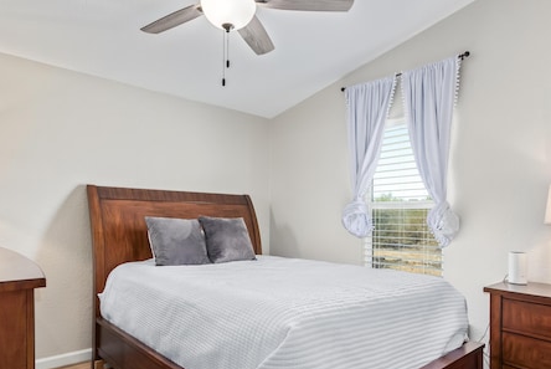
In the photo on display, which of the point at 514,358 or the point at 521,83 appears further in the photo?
the point at 521,83

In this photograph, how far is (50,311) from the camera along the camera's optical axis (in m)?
2.92

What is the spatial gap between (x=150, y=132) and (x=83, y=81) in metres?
0.67

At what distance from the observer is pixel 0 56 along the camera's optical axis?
2.89 metres

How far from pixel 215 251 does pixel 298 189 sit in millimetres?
1354

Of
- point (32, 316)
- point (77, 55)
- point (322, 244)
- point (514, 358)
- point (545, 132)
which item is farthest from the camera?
point (322, 244)

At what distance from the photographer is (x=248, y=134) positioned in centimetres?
441

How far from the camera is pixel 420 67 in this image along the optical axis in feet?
10.5

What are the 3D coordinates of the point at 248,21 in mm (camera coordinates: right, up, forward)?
(-135, 817, 2024)

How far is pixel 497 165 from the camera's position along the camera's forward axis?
2744mm

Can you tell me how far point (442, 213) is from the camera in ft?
9.48

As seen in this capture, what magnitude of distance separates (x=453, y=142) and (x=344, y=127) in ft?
3.57

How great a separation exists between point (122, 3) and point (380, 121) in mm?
2138

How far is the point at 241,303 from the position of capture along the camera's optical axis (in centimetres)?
172

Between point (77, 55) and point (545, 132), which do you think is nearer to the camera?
point (545, 132)

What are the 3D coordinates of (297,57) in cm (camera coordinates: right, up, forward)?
(19, 107, 340)

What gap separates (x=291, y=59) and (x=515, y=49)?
1673 mm

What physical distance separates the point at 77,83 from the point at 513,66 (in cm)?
330

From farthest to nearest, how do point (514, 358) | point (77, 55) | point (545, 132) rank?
point (77, 55)
point (545, 132)
point (514, 358)

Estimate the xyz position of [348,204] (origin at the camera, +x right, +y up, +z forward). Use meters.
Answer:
(0.67, -0.19, 3.56)

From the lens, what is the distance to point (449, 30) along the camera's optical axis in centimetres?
308

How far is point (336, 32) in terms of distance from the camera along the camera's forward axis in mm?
3110
